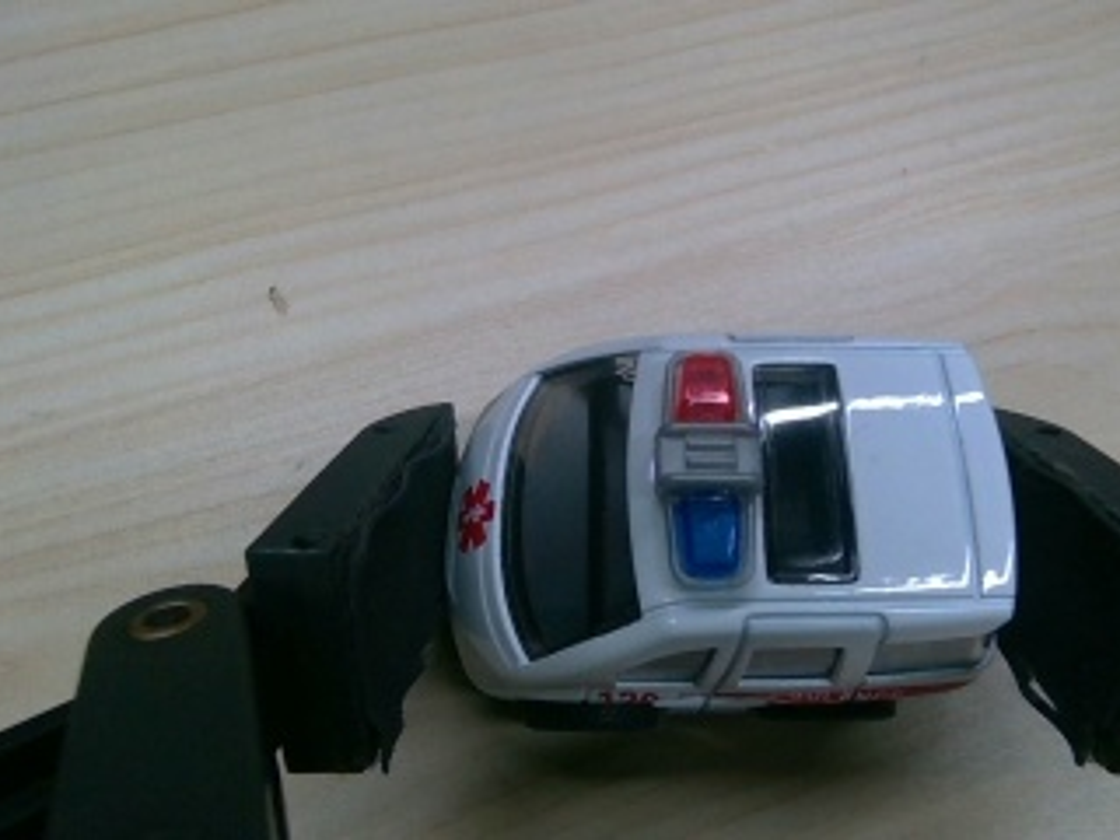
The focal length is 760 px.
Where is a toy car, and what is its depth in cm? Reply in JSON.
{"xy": [733, 519], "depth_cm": 6.0}
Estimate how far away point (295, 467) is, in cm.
11.1
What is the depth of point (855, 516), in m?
0.064
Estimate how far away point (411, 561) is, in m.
0.074
